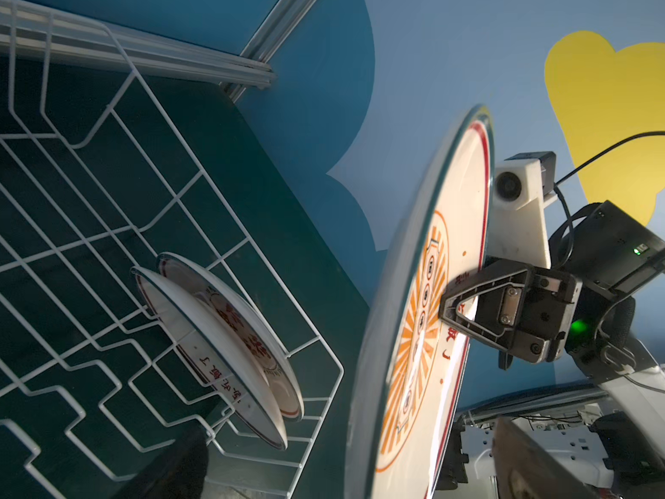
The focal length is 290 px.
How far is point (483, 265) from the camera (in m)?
0.249
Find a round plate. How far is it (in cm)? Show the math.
Pixel: (183, 271)
Endpoints: (174, 254), (303, 403)
Size in the image = √((303 - 174)² + (403 - 254)²) = 197 px
Actual size ≈ 15.2 cm
Depth = focal length × actual size / size in the image = 290 × 15.2 / 197 = 22.4 cm
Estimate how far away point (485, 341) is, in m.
0.233
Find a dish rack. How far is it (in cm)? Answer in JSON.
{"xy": [69, 389], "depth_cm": 24.0}
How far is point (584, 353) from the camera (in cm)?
29.0
